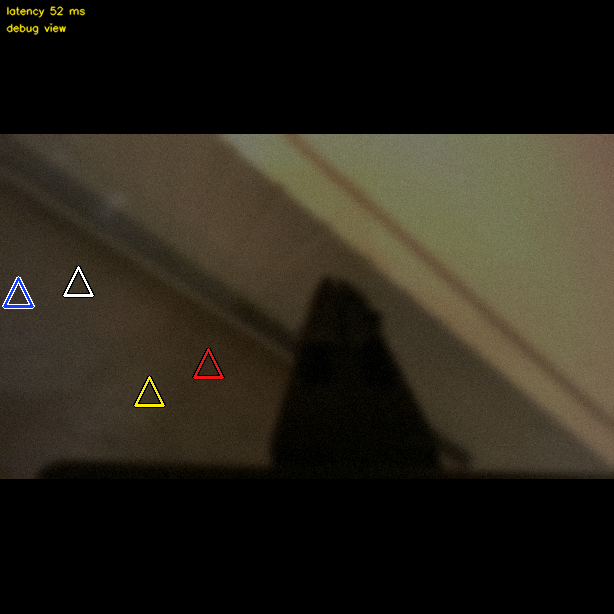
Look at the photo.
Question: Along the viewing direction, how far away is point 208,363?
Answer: approx. 49.5 cm

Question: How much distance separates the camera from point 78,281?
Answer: approx. 43.9 cm

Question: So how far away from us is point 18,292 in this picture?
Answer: approx. 41.0 cm

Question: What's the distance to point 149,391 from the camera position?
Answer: approx. 45.5 cm

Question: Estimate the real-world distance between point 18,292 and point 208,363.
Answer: approx. 26.8 cm

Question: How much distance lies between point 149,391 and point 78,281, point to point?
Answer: approx. 18.9 cm

